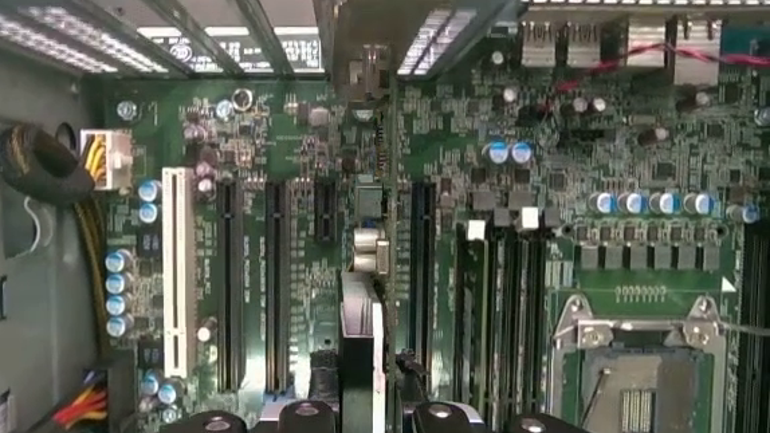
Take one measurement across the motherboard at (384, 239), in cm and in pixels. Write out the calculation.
Real size ≈ 27.9 cm
Edge pixels: (109, 214), (753, 273)
Size in the image = √((753 − 109)² + (273 − 214)²) = 647 px
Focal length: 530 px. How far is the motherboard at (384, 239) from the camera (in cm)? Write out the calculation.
Distance from the camera = focal length × real size ÷ size in the image = 530 × 27.9 ÷ 647 = 22.9 cm
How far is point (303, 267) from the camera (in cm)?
22.7
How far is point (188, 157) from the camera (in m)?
0.225
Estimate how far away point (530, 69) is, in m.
0.220
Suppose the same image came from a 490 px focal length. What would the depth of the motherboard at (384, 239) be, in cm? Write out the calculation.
Distance from the camera = focal length × real size ÷ size in the image = 490 × 27.9 ÷ 647 = 21.1 cm
